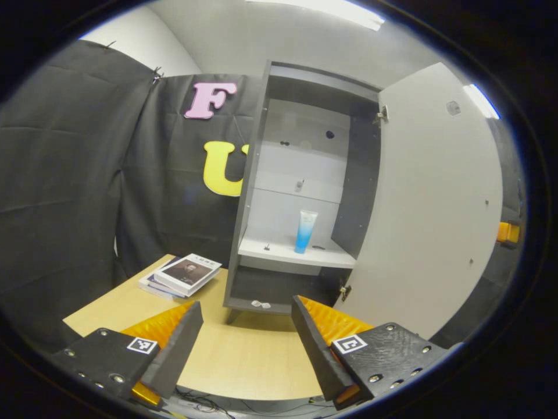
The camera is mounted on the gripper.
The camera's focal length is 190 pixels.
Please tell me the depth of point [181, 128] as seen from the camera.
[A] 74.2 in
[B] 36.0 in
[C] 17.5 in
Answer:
[B] 36.0 in
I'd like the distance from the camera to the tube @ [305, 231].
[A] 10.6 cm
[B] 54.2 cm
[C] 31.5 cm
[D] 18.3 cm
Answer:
[B] 54.2 cm
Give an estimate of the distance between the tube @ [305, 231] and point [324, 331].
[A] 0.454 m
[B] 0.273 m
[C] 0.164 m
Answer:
[A] 0.454 m
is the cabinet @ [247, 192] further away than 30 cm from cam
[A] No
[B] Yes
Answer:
[B] Yes
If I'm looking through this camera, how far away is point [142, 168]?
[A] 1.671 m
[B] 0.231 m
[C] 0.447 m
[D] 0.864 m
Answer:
[D] 0.864 m
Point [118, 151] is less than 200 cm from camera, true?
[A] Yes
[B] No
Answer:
[A] Yes
